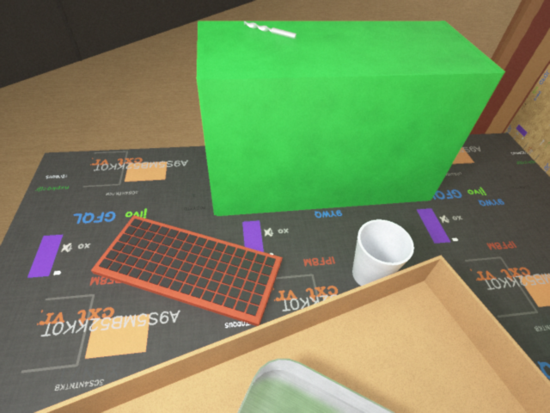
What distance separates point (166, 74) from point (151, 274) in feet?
7.788

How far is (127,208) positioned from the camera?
0.691m

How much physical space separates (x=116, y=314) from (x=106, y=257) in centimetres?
10.4

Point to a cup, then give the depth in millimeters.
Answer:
(381,248), 605 millimeters

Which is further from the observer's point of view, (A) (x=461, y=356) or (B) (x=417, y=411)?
(A) (x=461, y=356)

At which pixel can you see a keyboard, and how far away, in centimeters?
(192,268), 59.1 centimeters

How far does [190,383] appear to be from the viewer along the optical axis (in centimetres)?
48.2

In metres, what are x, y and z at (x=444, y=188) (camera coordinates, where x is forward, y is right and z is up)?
(0.776, 0.384, 0.040)

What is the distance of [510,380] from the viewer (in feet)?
1.611

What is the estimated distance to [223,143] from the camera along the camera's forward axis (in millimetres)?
558

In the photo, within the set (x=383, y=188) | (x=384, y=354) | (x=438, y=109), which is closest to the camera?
(x=384, y=354)

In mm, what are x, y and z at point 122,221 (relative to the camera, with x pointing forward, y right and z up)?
(669, -298, -29)

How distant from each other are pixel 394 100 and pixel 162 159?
1.702ft

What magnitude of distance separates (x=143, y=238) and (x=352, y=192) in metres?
0.412

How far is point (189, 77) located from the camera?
2.577 m

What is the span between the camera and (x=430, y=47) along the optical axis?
58.1 centimetres

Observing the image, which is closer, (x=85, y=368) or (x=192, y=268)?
(x=85, y=368)

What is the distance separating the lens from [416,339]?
21.24 inches

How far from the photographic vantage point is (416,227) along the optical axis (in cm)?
69.6
